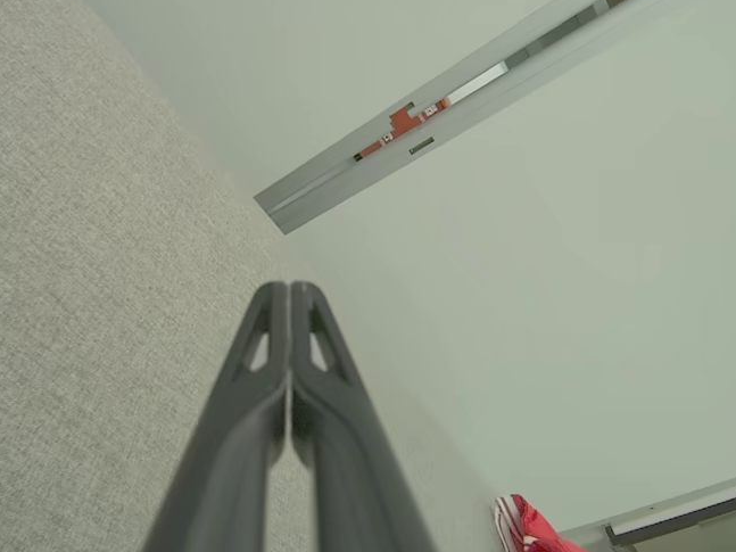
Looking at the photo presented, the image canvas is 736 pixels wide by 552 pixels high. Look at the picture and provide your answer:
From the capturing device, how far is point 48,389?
0.641 ft

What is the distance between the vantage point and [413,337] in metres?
0.960

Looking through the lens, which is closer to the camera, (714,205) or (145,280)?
(145,280)

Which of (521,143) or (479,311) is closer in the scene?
(521,143)

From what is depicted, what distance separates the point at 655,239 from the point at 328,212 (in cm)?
47.5

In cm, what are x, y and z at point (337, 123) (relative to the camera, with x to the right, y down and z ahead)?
(-4.1, -20.7, 75.3)

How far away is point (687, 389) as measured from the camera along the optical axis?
1.056 meters

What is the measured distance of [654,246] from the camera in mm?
885

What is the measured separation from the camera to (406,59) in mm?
715

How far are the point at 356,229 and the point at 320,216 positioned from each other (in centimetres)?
5.8

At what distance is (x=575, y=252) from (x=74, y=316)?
787mm

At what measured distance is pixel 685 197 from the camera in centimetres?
84.4

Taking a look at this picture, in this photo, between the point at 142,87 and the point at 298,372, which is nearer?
the point at 298,372

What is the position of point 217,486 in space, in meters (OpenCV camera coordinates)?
(-0.017, 0.024, 0.062)

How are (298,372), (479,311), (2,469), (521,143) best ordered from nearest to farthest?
(298,372) → (2,469) → (521,143) → (479,311)

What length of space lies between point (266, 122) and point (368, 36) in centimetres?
16.9

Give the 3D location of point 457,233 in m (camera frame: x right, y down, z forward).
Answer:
(0.130, -0.063, 0.853)

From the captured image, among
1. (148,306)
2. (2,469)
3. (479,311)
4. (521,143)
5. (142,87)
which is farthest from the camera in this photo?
(479,311)

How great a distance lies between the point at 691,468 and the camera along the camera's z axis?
1.179 metres

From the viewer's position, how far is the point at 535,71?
730 mm

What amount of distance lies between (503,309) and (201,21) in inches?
24.43

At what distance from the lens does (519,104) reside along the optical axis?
0.752 meters

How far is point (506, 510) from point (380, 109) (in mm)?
508
